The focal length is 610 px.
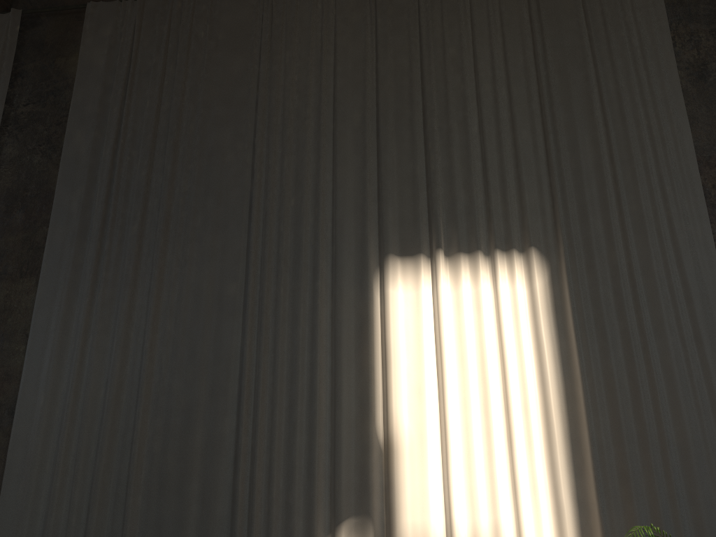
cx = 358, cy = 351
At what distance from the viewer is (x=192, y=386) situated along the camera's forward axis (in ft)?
22.0

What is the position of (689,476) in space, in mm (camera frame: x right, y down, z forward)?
(3188, 1203, 5917)

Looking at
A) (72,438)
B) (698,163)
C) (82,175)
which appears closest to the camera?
(72,438)

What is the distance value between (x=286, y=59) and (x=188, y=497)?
561 centimetres

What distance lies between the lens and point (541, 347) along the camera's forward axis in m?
6.42

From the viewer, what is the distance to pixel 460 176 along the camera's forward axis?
284 inches

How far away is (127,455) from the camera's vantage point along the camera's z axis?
21.6ft

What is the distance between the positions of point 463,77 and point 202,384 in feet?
16.0

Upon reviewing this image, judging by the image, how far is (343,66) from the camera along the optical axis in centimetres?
786

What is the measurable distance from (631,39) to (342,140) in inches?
148

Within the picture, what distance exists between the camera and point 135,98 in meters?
8.06

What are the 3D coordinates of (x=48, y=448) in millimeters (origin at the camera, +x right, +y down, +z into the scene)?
(-3382, 1060, 6716)

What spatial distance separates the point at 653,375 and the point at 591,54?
4.13 m

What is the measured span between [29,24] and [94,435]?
635 centimetres

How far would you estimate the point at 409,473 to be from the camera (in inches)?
244

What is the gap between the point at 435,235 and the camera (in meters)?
6.91

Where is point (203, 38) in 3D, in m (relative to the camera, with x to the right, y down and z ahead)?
(-2.08, -4.22, 8.27)

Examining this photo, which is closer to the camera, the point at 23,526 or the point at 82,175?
the point at 23,526

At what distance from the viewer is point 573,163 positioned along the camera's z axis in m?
7.11

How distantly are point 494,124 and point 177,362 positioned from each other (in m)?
4.65

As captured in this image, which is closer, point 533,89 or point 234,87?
point 533,89

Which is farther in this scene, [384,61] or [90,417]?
[384,61]

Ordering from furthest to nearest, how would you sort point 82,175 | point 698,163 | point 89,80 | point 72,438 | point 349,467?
point 89,80 > point 82,175 > point 698,163 > point 72,438 > point 349,467
